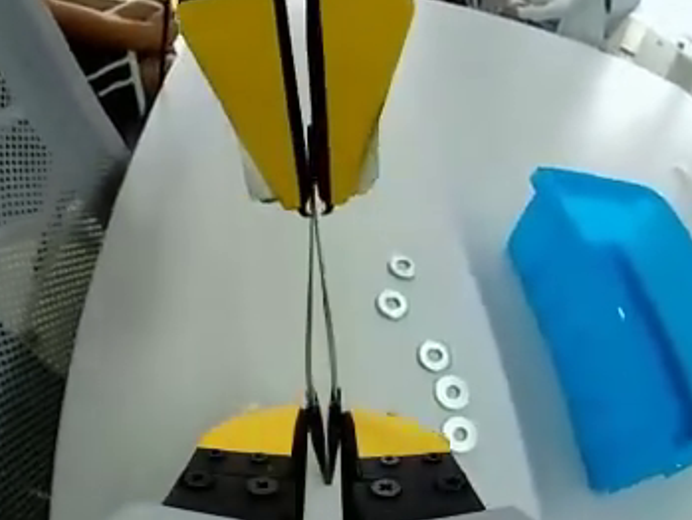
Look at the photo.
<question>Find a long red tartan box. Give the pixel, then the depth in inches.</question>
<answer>not in the image</answer>
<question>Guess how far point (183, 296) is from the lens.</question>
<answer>approx. 7.0 in</answer>
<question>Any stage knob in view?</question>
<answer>no</answer>
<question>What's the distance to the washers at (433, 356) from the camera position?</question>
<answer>approx. 7.2 in</answer>
